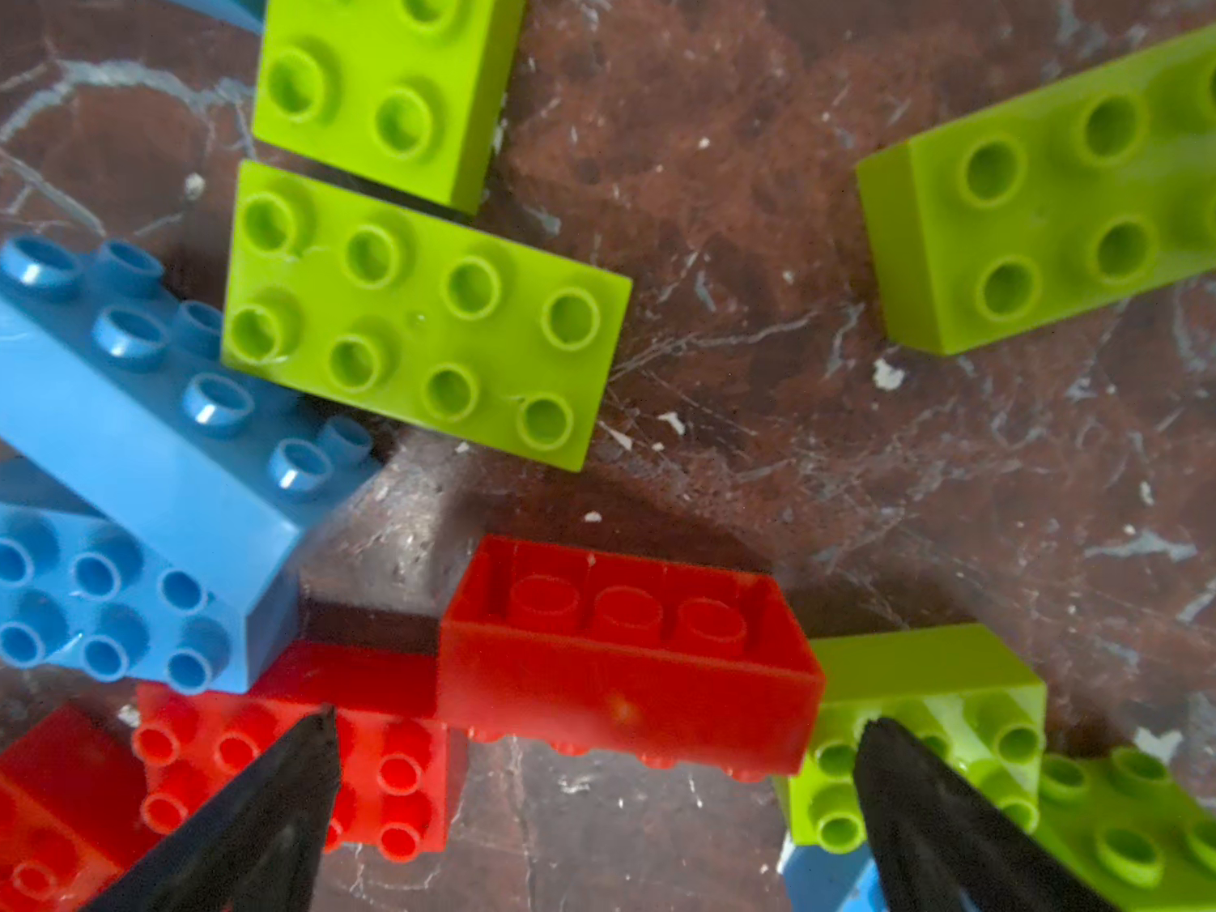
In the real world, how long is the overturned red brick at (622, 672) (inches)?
I make the overturned red brick at (622, 672) about 2.5 inches.
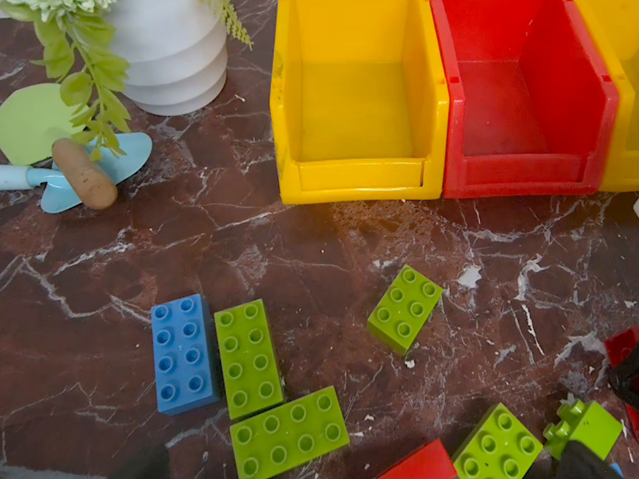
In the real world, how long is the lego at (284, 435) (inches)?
I make the lego at (284, 435) about 2.5 inches.
